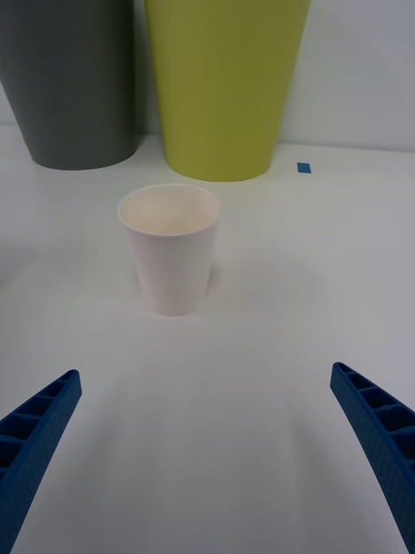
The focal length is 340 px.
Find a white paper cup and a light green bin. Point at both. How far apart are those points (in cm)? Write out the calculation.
White paper cup: pixel (170, 246), depth ≈ 21.2 cm
Light green bin: pixel (226, 86), depth ≈ 37.4 cm
Difference across the image ≈ 19.7 cm
Depth difference = 37.4 - 21.2 = 16.2 cm
Straight-line distance = √(difference across the image² + depth difference²) = √(19.7² + 16.2²) = 25.5 cm
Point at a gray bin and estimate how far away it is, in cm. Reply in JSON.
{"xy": [73, 83], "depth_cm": 39.2}
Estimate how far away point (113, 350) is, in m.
0.24
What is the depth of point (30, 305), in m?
0.27
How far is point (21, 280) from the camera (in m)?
0.29
